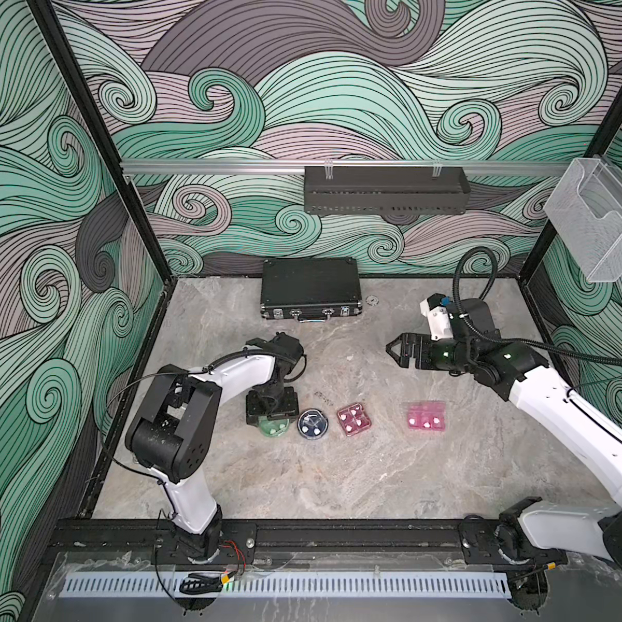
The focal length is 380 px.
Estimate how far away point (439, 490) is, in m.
0.820
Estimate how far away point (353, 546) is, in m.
0.759
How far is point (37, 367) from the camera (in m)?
0.732
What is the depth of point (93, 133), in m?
0.888
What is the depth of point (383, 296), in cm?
118.8
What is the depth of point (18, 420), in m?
0.688
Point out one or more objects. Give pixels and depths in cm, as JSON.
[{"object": "round dark blue pillbox", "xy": [312, 423], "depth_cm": 90.1}, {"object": "dark pink square pillbox", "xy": [353, 419], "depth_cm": 91.0}, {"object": "black hard carrying case", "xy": [317, 291], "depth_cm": 113.1}]
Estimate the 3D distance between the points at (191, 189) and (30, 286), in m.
0.473
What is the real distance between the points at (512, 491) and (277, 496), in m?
0.514
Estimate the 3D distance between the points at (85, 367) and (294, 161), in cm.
70.7
